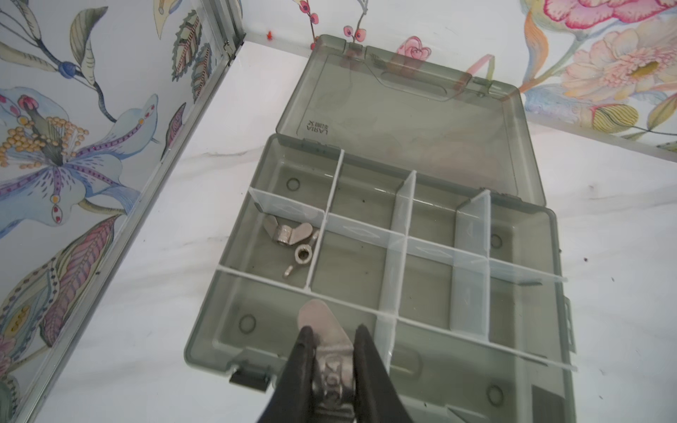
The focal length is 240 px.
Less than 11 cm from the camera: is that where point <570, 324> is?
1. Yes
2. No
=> 2.
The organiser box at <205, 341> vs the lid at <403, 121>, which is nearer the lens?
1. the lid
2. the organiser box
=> 2.
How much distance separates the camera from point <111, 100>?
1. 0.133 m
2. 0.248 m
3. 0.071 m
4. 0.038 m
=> 2.
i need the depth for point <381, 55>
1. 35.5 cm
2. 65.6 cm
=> 1.
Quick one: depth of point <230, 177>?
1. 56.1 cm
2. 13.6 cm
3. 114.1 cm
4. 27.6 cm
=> 4.
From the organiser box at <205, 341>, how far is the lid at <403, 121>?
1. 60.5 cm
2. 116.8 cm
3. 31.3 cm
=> 3.
